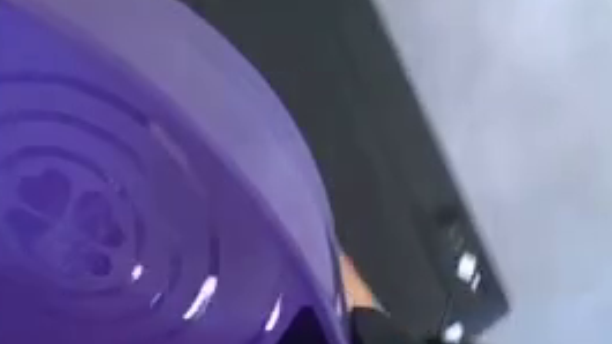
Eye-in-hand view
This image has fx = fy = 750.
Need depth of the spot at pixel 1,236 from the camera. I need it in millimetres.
138 millimetres
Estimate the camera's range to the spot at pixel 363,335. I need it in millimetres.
91 millimetres
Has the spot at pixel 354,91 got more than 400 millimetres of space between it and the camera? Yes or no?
Yes
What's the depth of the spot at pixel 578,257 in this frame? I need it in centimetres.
143.9 centimetres
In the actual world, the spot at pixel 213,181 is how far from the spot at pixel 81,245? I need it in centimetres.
2.9 centimetres
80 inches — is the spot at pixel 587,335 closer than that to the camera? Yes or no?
Yes
